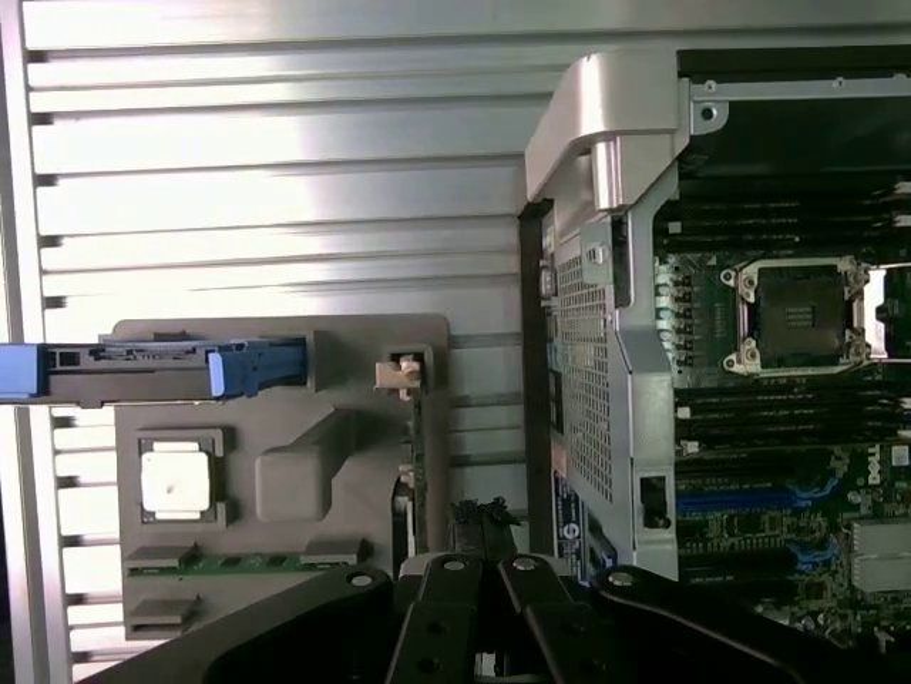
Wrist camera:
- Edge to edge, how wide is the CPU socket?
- Approx. 8.2 centimetres
